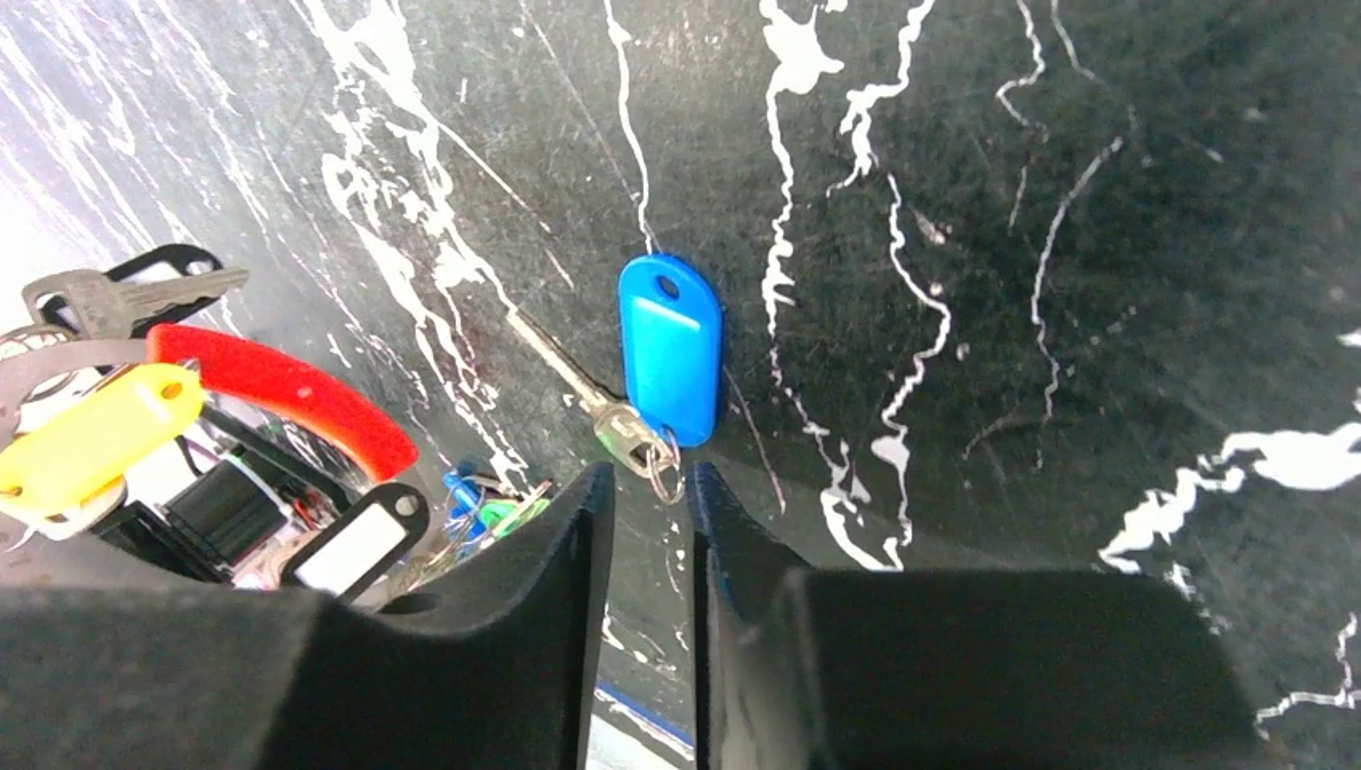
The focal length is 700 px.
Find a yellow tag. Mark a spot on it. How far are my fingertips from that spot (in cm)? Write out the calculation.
Where the fingertips would meet: at (644, 474), depth: about 14.9 cm
Yellow tag: at (58, 464), depth: about 17.0 cm
Ahead = object depth - fingertip depth = 17.0 - 14.9 = 2.1 cm
Right of the fingertips: about -14.6 cm
Down from the fingertips: about 0.0 cm
Distance = sqrt(ahead^2 + right^2 + down^2) = sqrt(2.1^2 + (-14.6)^2 + 0.0^2) = 14.8 cm
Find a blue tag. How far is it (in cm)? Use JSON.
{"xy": [668, 303], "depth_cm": 13.1}
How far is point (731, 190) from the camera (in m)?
0.108
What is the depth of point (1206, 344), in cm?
8.3
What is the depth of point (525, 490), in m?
0.240
